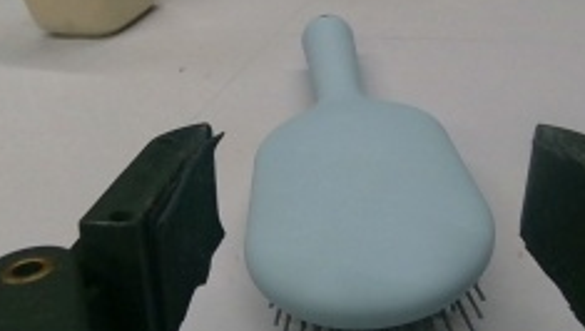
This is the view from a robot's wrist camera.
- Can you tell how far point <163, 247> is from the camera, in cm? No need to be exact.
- That's 8 centimetres.
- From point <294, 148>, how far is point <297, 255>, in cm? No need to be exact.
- I'd say 5 centimetres.
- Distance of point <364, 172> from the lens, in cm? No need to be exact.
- Around 17 centimetres.
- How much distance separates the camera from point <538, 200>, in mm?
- 94 millimetres from the camera.
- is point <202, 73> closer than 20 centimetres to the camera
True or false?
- false
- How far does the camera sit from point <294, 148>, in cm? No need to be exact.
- That's 19 centimetres.
